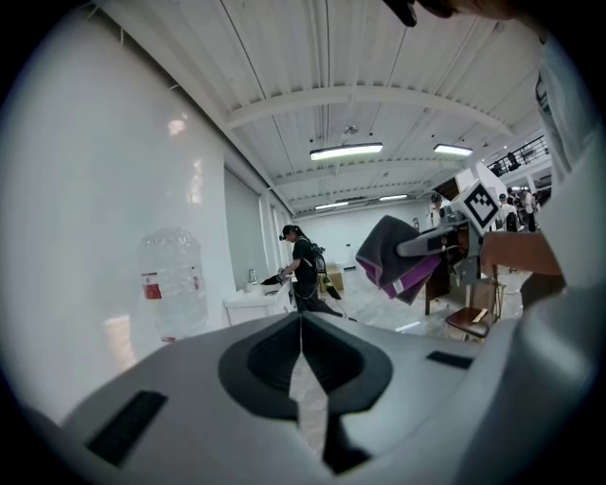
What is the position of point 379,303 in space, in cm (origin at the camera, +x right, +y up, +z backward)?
(136.7, -109.0, -227.0)

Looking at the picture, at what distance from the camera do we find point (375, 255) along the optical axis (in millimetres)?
242

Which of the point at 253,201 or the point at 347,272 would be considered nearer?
the point at 253,201

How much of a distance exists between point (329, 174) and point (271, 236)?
6.135ft

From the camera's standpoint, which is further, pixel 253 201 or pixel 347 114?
pixel 253 201

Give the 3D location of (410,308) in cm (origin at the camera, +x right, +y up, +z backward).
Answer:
(167.8, -102.3, -180.4)

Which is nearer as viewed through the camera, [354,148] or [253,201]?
[354,148]

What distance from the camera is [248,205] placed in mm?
2434

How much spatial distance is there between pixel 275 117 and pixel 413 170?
3.857 metres

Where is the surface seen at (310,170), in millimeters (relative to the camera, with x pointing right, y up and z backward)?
(159, 1619, -2957)

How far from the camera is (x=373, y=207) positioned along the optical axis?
13.437ft

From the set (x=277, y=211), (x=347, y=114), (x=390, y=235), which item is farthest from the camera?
(x=277, y=211)

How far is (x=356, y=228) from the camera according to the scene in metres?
4.102

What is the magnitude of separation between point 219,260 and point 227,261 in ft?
0.416

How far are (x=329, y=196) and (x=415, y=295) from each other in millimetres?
4166

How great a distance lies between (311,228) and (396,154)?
9.618 ft

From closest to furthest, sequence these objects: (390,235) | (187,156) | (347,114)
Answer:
(390,235), (187,156), (347,114)

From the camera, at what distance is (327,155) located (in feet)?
6.501

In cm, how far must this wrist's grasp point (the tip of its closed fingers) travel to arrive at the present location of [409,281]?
21.9

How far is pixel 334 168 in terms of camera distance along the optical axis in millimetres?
2924

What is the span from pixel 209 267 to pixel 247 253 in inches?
41.43

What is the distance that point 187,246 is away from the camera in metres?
0.517

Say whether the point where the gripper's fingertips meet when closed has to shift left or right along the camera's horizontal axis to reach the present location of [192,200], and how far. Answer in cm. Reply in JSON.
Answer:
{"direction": "left", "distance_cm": 93.0}

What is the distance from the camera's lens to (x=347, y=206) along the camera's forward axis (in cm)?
416.5

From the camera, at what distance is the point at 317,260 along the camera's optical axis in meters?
1.813

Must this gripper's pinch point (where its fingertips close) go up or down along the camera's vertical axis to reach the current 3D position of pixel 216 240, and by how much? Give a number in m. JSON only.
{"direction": "up", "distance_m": 0.080}

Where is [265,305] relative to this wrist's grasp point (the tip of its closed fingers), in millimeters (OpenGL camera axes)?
(-334, -495, -1059)
